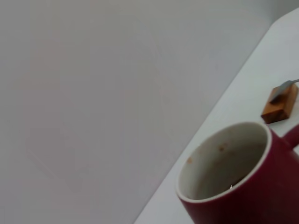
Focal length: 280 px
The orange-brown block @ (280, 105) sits 0.35 m from the camera.
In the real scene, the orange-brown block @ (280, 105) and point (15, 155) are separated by 0.32 m, point to point.
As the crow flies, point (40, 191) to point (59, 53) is 0.18 m.
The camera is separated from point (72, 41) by 0.39 m.
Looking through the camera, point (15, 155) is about 0.34 m away.
